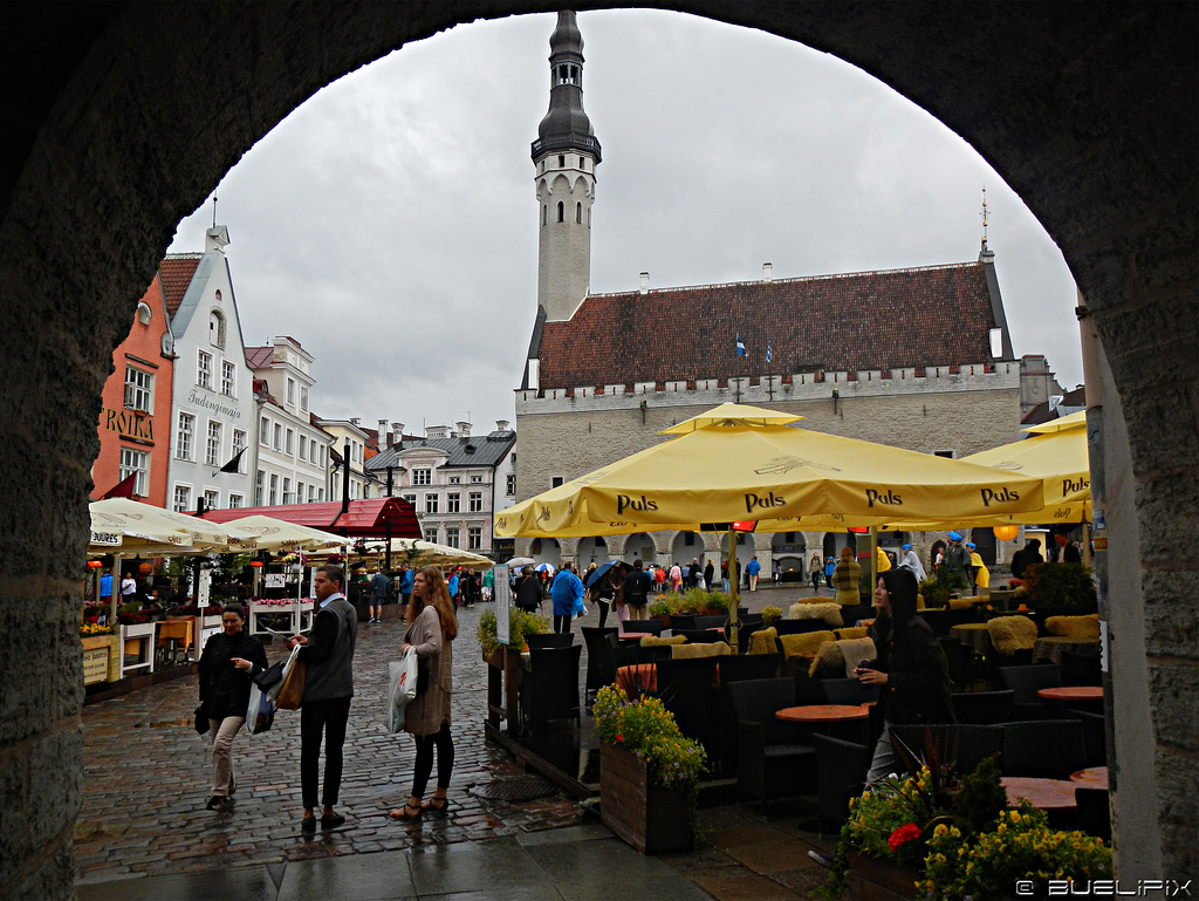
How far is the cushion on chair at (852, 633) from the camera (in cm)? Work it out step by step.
Edges: (835, 634), (867, 631)
Physical span: about 28.7 cm
Apparent span = sqrt((867 - 835)^2 + (634 - 631)^2) = 32 px
Focal length: about 950 px
Distance from the camera = focal length * physical span / apparent span = 950 * 28.7 / 32 = 852.0 cm
